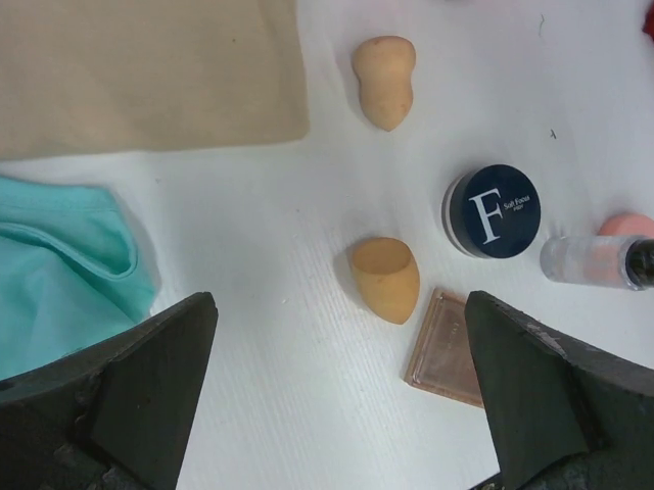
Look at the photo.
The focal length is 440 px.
Operator: Is the navy compact at (493, 209) farther from the left or right edge of the photo?
Robot: left
Operator: Would tapping the teal cloth at (7, 286) from the right move it closer to the middle of the image?
Robot: no
Operator: If this image were a map with north pointing down, which of the square brown compact at (447, 352) or the navy compact at (493, 209) would lie further north?
Robot: the square brown compact
